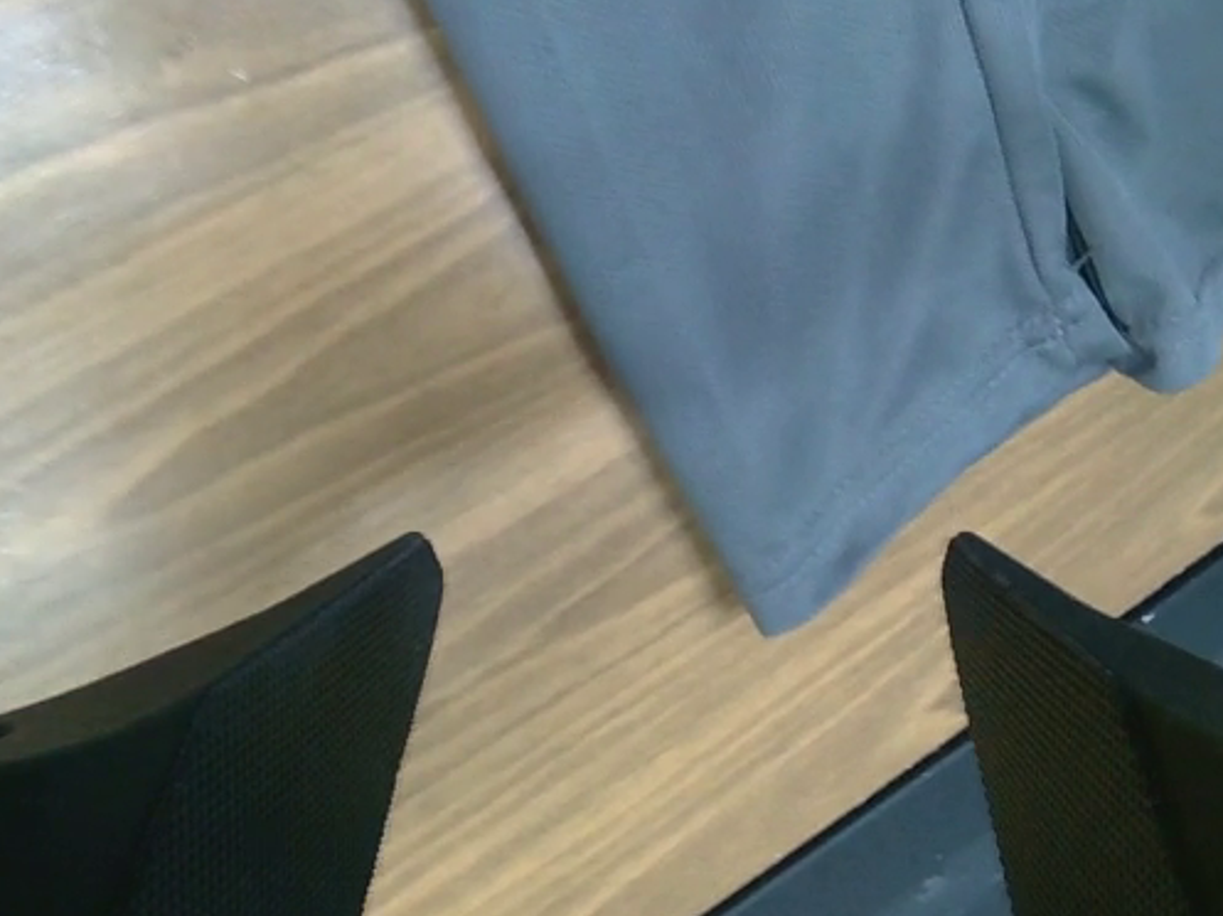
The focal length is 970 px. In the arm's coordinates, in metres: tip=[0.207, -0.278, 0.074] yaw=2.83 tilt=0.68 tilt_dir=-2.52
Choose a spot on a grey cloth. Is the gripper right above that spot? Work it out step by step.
Grey cloth: at (901, 134)
Spot straight below the gripper: (568, 438)
Error right in the image ≈ 0.077 m
Error up in the image ≈ 0.058 m
Image right, in the arm's axes = (cos(yaw), sin(yaw)) = (cos(2.83), sin(2.83)) = (-0.952, 0.307)
Image up, in the arm's axes = (-sin(yaw), cos(yaw)) = (-0.307, -0.952)
Move = error right × image right + error up × image up = 0.077 × (-0.952, 0.307) + 0.058 × (-0.307, -0.952) = (-0.091, -0.032) m
Target = tip + move = (0.207, -0.278) + (-0.091, -0.032) = (0.116, -0.310) m
Length of the move = √((-0.091)² + (-0.032)²) = 0.096 m
Lined up (within 0.02 m)? 0.096 ≥ 0.02, so no
